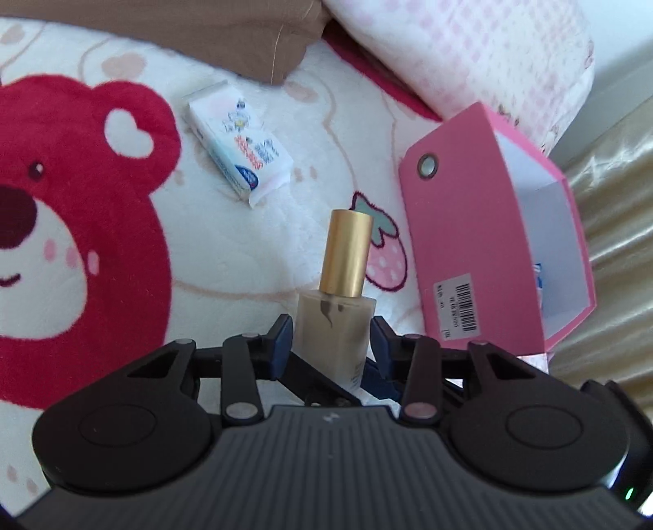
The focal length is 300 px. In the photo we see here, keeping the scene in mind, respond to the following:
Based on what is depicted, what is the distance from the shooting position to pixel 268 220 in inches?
7.83

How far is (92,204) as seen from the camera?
133mm

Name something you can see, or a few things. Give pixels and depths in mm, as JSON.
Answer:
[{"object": "pink box", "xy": [469, 253], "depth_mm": 217}, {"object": "blanket", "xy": [244, 253], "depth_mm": 184}, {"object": "bottle", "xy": [335, 326], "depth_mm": 144}]

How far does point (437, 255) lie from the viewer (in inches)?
9.67

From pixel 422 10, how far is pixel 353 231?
21.9cm

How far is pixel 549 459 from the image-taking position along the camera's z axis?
1.45 inches

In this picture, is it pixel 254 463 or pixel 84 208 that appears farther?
pixel 84 208

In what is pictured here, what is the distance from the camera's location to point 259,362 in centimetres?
9.9

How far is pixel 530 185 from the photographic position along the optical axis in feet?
1.244

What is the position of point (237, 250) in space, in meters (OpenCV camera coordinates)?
(-0.056, 0.000, 0.182)

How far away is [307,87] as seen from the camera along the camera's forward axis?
0.808ft

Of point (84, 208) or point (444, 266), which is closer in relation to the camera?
point (84, 208)

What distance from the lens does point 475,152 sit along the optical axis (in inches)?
8.35

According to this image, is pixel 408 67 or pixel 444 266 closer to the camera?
pixel 444 266

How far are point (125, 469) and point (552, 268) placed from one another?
508 mm

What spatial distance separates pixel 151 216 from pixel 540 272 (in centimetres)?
48.1

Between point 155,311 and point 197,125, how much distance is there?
0.117 m

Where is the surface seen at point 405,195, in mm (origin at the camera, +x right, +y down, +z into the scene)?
(72, -54, 279)
